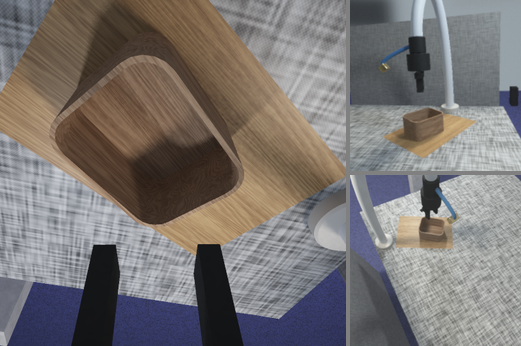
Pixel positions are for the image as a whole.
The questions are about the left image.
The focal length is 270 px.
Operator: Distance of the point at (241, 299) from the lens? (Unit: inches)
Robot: 17.9 inches
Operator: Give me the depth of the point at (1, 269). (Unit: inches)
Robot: 15.7 inches
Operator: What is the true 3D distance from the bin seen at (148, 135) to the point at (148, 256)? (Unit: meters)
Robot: 0.196 meters
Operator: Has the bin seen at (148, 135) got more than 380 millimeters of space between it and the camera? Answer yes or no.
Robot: no
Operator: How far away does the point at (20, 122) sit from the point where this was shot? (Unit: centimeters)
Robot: 25.0 centimeters
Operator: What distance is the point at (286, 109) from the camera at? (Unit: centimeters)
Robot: 25.1 centimeters
